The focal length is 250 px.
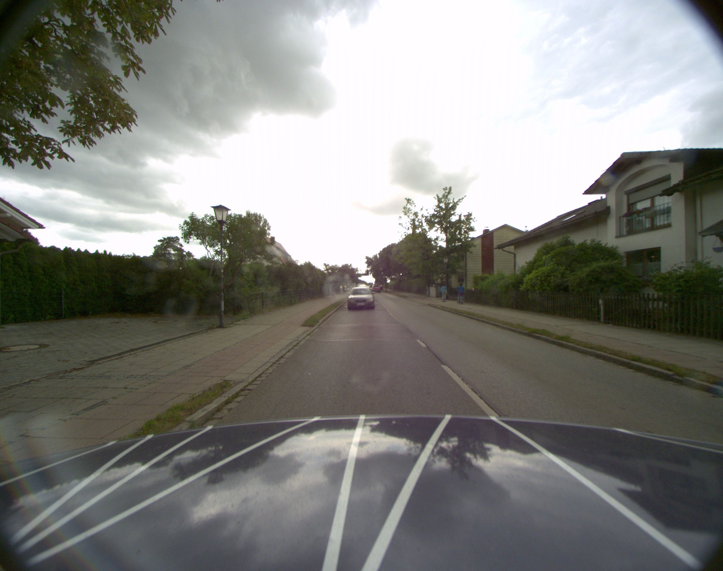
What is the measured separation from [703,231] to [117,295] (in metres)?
23.9

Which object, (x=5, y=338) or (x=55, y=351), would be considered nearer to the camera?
(x=55, y=351)

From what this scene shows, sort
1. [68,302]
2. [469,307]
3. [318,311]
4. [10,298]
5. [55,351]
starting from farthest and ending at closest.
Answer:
[469,307]
[318,311]
[68,302]
[10,298]
[55,351]

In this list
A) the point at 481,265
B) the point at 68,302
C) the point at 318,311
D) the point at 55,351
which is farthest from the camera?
the point at 481,265

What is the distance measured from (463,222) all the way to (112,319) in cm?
2900

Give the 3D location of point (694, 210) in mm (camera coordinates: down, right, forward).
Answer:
(-2880, 12222, 9362)

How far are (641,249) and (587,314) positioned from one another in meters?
5.14

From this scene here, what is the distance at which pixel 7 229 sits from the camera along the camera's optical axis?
22.5 ft

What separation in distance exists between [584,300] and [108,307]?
64.2 feet

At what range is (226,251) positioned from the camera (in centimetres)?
1035

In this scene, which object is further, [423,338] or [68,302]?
[68,302]

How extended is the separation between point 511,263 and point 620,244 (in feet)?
66.8

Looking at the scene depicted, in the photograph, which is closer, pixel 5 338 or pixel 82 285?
pixel 5 338

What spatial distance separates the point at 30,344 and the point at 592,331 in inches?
601

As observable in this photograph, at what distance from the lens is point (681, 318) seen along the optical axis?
6263mm

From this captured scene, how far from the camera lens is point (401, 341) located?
24.4 feet

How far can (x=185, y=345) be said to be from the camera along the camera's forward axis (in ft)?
22.9

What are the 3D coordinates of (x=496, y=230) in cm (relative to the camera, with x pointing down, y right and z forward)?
(-703, 1634, 3116)

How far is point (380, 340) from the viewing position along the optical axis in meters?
7.50

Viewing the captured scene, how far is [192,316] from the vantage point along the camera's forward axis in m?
11.7

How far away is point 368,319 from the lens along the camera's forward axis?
1245 cm

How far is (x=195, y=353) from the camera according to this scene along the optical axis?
6.10 m

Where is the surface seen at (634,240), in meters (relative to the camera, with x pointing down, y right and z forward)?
(-2.10, 11.99, 11.22)
